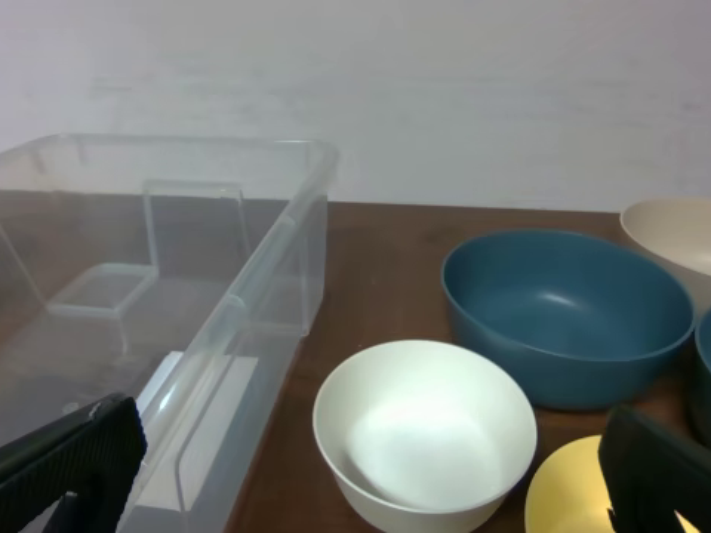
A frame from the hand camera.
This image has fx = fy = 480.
Say how far the point at (627, 37) is from the point at (175, 401). Give it in mm.
530 mm
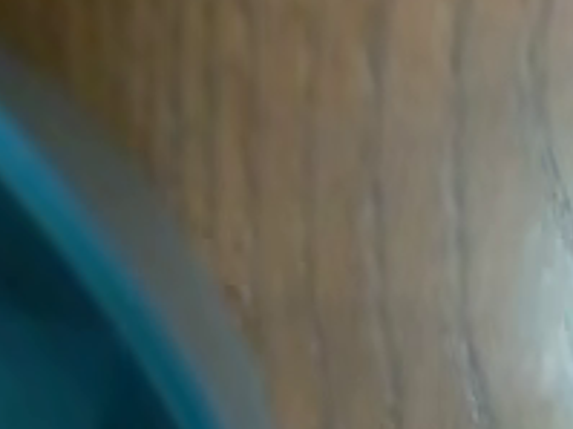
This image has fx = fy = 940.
Say how far the point at (444, 395) is from the point at (99, 99). Give it in mm.
60 mm
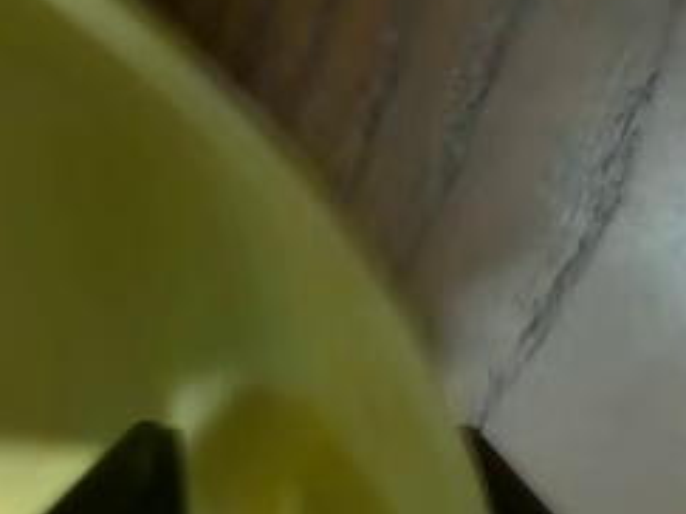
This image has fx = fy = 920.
Say how far the point at (467, 303) is from the point at (162, 481). Give it in mm.
37 mm
